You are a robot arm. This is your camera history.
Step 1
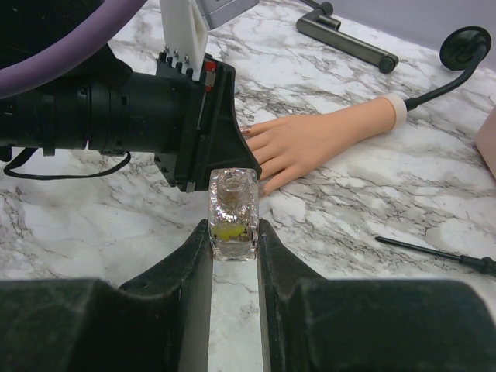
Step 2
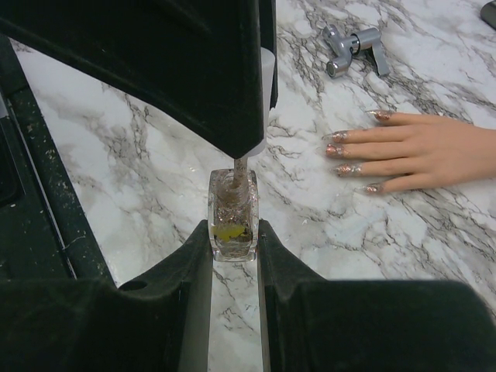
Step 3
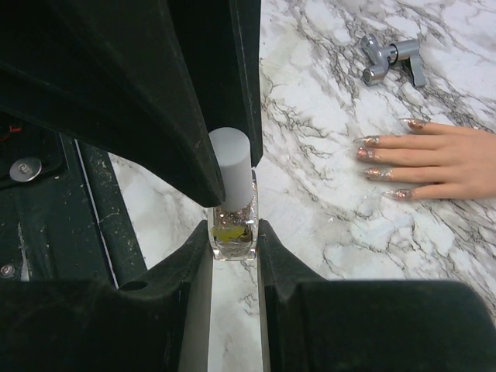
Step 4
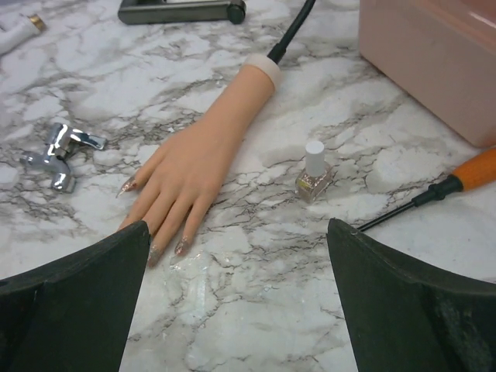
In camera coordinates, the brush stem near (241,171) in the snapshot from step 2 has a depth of 124 millimetres.
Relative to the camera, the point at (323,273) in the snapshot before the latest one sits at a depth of 269 millimetres.
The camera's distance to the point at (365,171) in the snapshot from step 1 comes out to 370 millimetres.
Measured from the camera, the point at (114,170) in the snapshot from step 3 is 313 millimetres away.
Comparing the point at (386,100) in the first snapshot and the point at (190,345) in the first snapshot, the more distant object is the point at (386,100) in the first snapshot.
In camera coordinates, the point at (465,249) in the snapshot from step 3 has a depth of 284 millimetres.
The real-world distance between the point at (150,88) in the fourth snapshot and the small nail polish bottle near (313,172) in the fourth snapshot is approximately 260 millimetres.
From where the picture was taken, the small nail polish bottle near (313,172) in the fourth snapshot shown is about 267 millimetres away.
